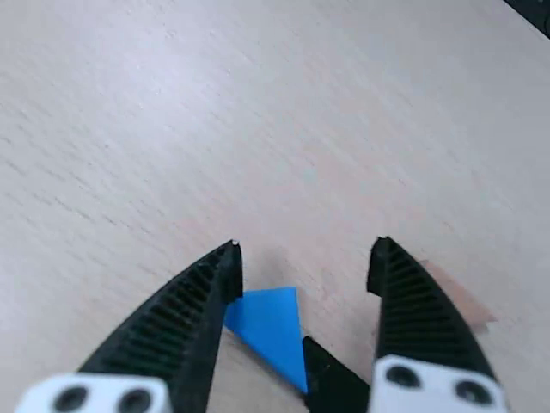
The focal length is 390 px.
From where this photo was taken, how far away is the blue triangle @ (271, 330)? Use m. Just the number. 0.128
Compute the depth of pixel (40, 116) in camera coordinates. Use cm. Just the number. 14.7
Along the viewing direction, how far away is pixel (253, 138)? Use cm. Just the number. 15.8
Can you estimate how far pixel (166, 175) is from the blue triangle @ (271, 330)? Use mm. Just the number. 68
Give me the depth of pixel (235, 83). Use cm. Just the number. 16.3
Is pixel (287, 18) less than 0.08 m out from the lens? No.
